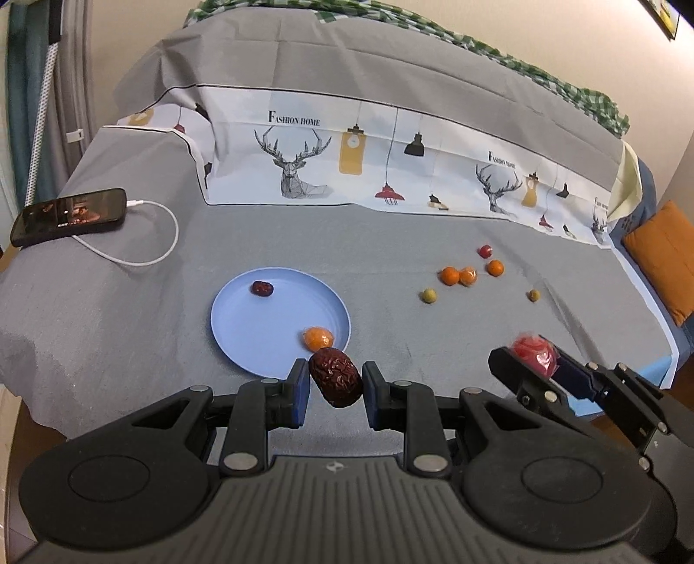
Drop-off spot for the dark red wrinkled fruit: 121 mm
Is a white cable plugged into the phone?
Yes, a white cable is plugged into the phone.

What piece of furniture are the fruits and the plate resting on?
Table

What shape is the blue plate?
The blue plate is round.

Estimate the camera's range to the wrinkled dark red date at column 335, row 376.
13.0cm

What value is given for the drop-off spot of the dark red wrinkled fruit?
The value given for the drop-off spot is 121 mm.

